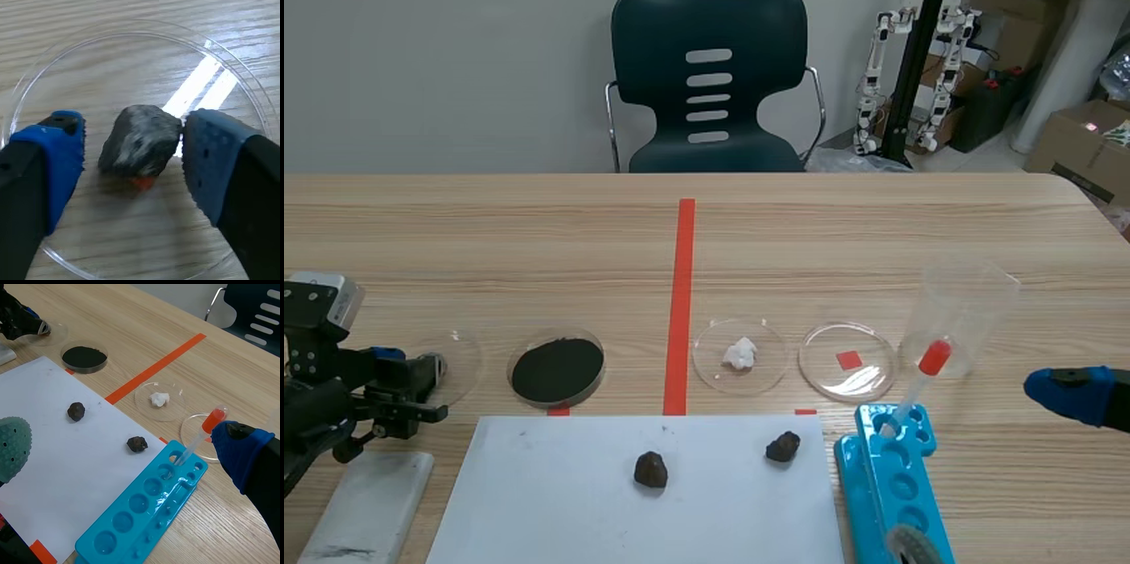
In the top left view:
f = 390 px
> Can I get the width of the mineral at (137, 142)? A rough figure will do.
Close to 2 centimeters.
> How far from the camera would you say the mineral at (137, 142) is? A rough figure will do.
Its depth is about 12 centimeters.
